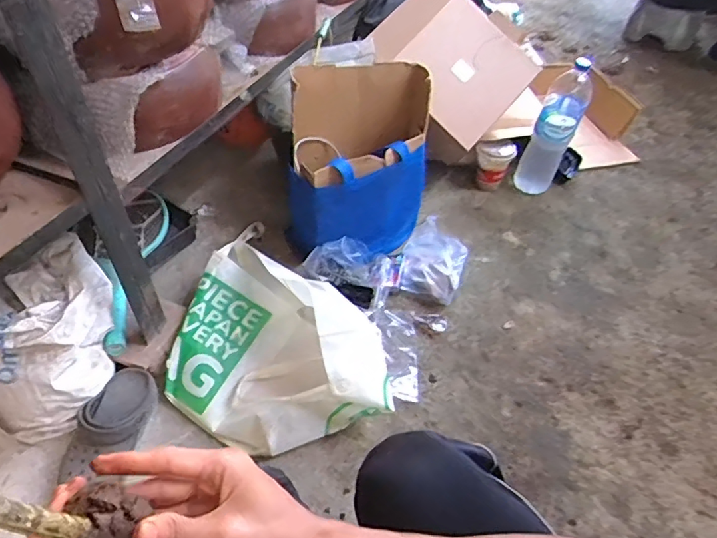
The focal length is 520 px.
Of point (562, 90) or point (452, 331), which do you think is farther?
point (562, 90)

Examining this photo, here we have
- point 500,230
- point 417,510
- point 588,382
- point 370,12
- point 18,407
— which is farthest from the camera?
point 370,12

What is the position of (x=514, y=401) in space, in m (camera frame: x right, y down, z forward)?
(0.274, 0.234, 0.947)

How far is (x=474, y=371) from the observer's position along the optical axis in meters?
0.982

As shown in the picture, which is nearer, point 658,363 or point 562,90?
point 658,363

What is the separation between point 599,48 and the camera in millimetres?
2189

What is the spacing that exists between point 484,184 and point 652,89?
70.9cm

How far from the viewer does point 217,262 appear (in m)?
0.992

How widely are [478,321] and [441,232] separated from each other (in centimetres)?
26.4

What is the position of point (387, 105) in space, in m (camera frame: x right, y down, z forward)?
(0.063, -0.360, 1.153)

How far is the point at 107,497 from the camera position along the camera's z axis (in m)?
0.277

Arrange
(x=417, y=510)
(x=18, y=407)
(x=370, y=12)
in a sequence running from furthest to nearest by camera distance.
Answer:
(x=370, y=12) > (x=18, y=407) > (x=417, y=510)

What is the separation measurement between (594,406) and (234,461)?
2.628ft

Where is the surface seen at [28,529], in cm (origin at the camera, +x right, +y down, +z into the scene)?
(-15.6, 12.3, 23.3)

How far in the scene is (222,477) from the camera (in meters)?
0.317

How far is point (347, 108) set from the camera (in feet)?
3.619

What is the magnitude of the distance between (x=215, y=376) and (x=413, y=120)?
0.668 m

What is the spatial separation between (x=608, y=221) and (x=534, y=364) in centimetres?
53.4

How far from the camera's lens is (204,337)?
2.985 ft

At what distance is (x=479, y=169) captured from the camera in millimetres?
1316

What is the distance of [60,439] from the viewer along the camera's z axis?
2.811 ft

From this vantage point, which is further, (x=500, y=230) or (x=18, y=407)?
(x=500, y=230)

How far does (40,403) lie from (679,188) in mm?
1544
